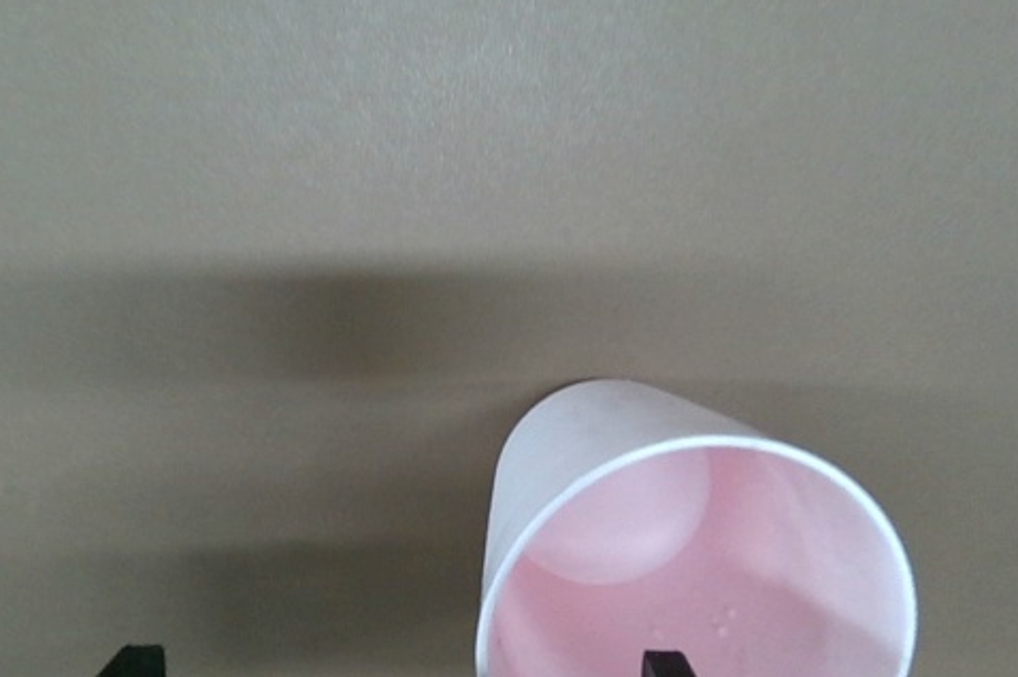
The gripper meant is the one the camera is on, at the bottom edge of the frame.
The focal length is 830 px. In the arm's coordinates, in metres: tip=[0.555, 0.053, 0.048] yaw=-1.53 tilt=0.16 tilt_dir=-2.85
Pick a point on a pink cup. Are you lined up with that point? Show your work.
Pink cup: pixel (652, 524)
Going straight down, the gripper lands at: (410, 541)
Offset right in the image ≈ 0.064 m
Offset up in the image ≈ 0.005 m
Image right, in the arm's axes = (cos(yaw), sin(yaw)) = (cos(-1.53), sin(-1.53)) = (0.041, -0.999)
Image up, in the arm's axes = (-sin(yaw), cos(yaw)) = (0.999, 0.041)
Move = offset right × image right + offset up × image up = 0.064 × (0.041, -0.999) + 0.005 × (0.999, 0.041) = (0.008, -0.064) m
Target = tip + move = (0.555, 0.053) + (0.008, -0.064) = (0.563, -0.011) m
Distance to move = √(0.008² + (-0.064)²) = 0.064 m
Lined up (within 0.02 m)? 0.064 ≥ 0.02, so no
